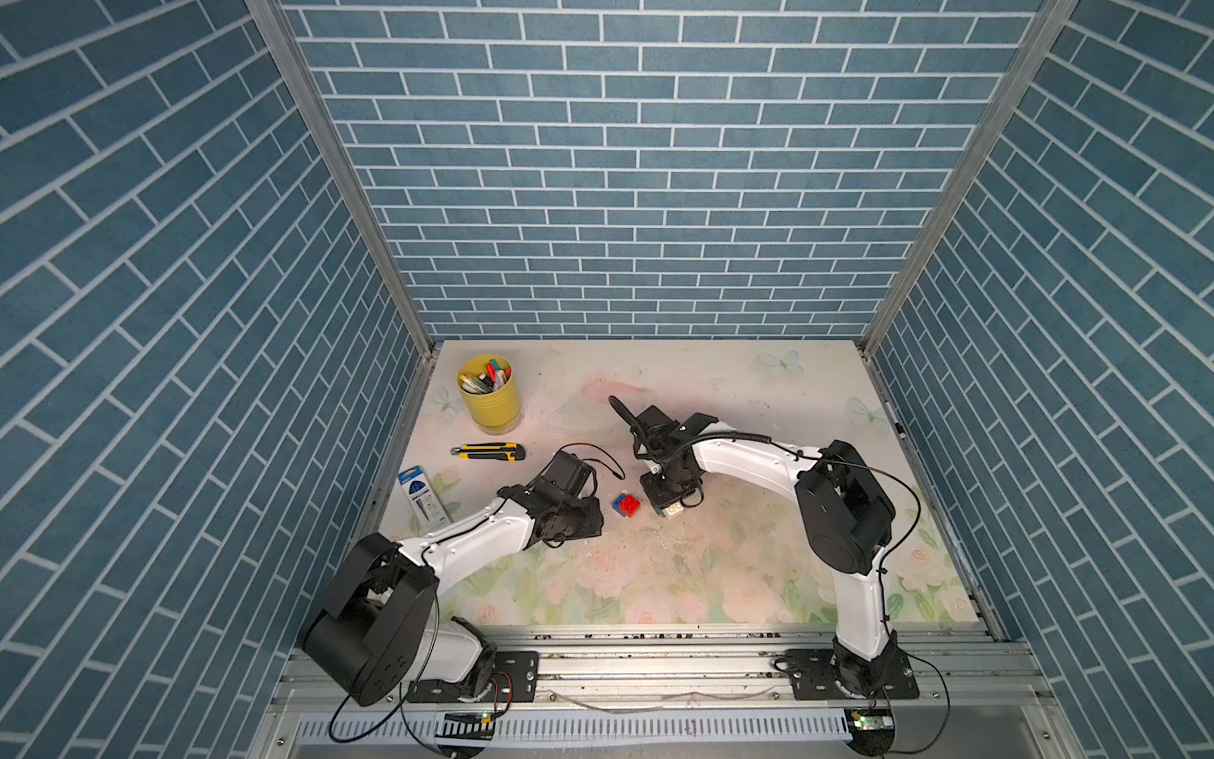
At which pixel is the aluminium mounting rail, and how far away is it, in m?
(610, 666), 0.768 m
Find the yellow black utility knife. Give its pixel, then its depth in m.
(510, 451), 1.009 m
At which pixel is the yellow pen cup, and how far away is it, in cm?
(487, 382), 101.0 cm
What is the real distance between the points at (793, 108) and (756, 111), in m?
0.066
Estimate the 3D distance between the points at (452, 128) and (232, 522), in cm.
72.9
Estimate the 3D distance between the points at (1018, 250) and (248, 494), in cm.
129.7
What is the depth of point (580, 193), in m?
0.951
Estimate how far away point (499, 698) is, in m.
0.726
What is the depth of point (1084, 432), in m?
0.682
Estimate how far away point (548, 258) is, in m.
1.068
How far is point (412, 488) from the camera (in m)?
0.956
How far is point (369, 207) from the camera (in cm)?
96.3
